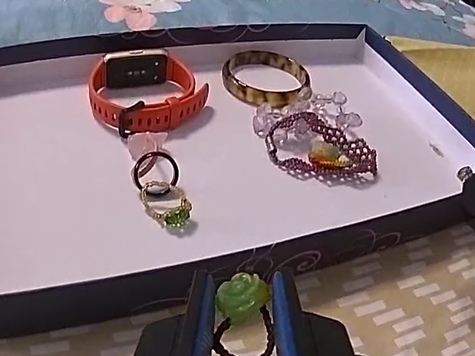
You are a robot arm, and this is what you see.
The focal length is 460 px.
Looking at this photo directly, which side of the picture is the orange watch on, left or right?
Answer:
Left.
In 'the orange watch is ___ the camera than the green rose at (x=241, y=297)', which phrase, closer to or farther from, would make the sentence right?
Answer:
Farther from.
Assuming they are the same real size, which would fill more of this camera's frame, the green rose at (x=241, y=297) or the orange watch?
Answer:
The green rose.
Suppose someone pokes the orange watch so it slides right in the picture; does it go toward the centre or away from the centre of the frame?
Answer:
Toward the centre.
